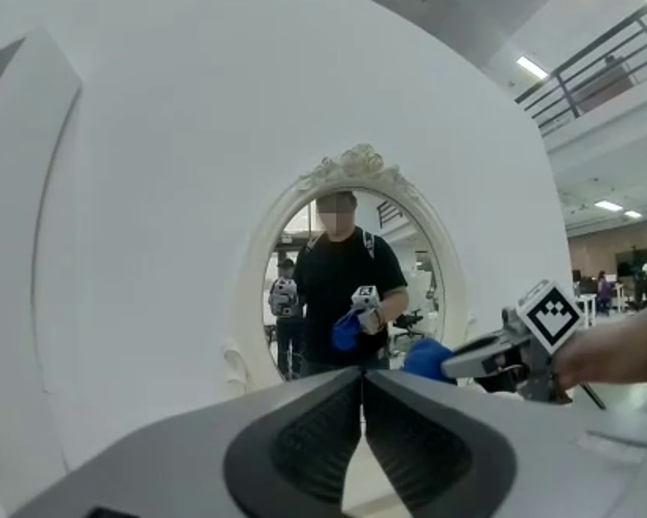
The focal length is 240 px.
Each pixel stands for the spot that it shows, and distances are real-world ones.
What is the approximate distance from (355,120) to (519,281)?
72.5cm

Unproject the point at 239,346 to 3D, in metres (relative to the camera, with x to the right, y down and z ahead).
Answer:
(-0.169, 0.173, 0.453)

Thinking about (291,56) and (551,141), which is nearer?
(291,56)

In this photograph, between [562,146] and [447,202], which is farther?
[562,146]

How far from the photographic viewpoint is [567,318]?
0.199 m

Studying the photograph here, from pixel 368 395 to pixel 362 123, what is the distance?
2.135ft

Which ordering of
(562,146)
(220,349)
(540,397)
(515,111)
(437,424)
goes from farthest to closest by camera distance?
(562,146) → (515,111) → (220,349) → (540,397) → (437,424)

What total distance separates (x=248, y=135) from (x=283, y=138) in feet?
0.276

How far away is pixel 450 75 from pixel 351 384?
3.625 ft

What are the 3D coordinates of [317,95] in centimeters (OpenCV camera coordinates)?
(-2.5, -44.1, 56.9)

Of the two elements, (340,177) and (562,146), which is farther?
(562,146)

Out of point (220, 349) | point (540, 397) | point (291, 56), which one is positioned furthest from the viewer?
point (291, 56)

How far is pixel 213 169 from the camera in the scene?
51.2 centimetres

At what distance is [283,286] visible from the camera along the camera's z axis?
1.712 feet

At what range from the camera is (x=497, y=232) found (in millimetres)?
629

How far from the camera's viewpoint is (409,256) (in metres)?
0.608

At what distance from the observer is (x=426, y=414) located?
6.4 centimetres

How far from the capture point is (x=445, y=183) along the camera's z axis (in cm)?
60.5

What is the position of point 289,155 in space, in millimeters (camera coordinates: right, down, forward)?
(-84, -244, 539)

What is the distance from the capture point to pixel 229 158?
51.8cm

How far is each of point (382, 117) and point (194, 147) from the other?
1.639 feet

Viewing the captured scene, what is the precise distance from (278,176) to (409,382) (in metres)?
0.522

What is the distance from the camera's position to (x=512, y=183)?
0.687m
